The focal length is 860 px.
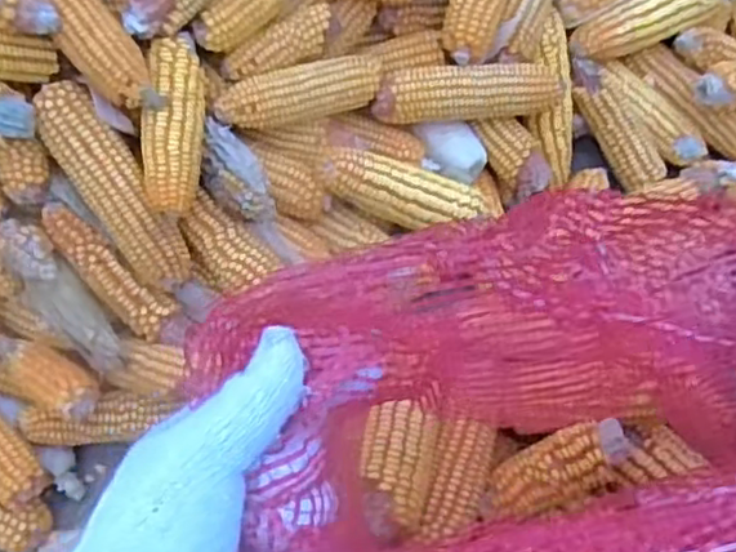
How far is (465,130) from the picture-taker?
755 mm

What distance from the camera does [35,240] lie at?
647 millimetres

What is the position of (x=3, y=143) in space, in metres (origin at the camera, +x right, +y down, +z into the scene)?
(-0.269, -0.097, 0.629)

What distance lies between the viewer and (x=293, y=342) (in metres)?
0.311

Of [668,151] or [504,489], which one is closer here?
[504,489]

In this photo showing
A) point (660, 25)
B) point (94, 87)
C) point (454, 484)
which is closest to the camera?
point (454, 484)

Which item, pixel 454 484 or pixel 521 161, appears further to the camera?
pixel 521 161

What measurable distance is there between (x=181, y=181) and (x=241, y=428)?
38.1cm

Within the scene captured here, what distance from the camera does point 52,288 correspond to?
2.144 feet

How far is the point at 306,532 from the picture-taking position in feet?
1.008

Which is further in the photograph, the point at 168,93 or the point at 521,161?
the point at 521,161

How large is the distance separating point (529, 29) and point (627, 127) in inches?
5.29

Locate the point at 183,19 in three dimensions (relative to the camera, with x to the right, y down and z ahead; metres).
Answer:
(-0.137, -0.190, 0.642)

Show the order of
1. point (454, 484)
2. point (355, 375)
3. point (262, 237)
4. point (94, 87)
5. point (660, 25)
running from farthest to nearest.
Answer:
1. point (660, 25)
2. point (262, 237)
3. point (94, 87)
4. point (454, 484)
5. point (355, 375)

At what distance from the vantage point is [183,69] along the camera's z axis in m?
0.646

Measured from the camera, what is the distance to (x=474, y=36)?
28.06 inches

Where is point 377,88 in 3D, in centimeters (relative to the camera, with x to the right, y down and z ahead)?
(0.7, -15.5, 71.8)

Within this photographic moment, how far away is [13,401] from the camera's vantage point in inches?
26.38

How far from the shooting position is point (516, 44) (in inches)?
29.04

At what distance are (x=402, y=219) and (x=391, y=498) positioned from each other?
10.21 inches

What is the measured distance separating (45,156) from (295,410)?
426 mm

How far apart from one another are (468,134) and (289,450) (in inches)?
19.66

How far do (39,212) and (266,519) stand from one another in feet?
1.475
